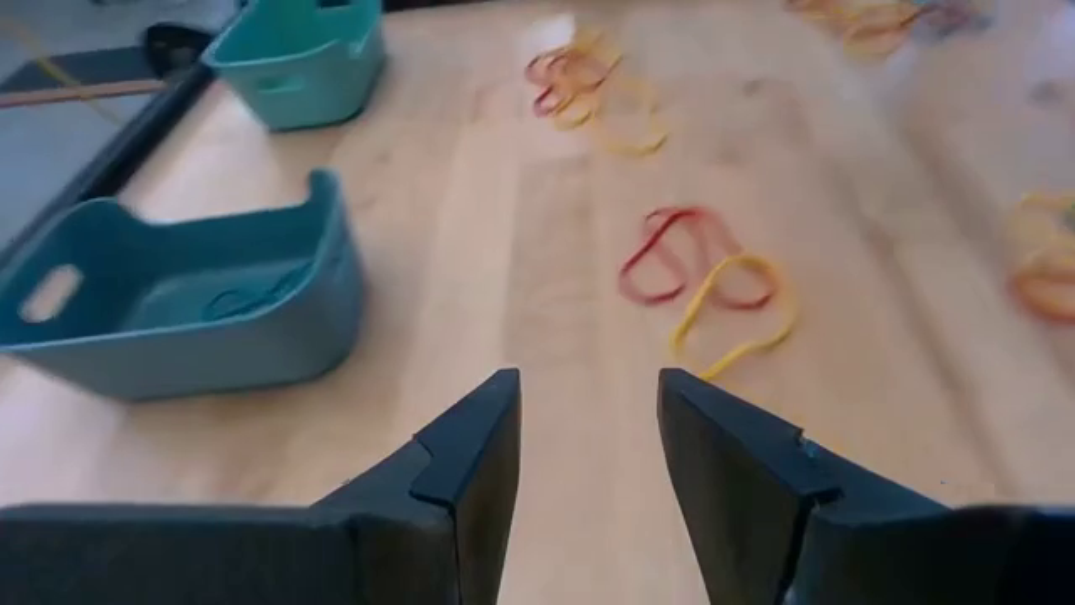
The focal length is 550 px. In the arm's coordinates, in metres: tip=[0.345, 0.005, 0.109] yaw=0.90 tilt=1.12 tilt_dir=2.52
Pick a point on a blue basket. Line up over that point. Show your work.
Blue basket: at (210, 308)
Going straight down, the gripper lands at: (603, 587)
Gap right in the image: about -0.204 m
Gap up in the image: about 0.147 m
Image right, in the arm's axes = (cos(yaw), sin(yaw)) = (cos(0.90), sin(0.90)) = (0.622, 0.783)
Image up, in the arm's axes = (-sin(yaw), cos(yaw)) = (-0.783, 0.622)
Move = gap right * image right + gap up * image up = -0.204 * (0.622, 0.783) + 0.147 * (-0.783, 0.622) = (-0.242, -0.068) m
Goal = tip + move = (0.345, 0.005) + (-0.242, -0.068) = (0.103, -0.063) m
Length of the move = sqrt((-0.242)^2 + (-0.068)^2) = 0.251 m
Lined up to begin with (within 0.02 m)? 0.251 >= 0.02, so no
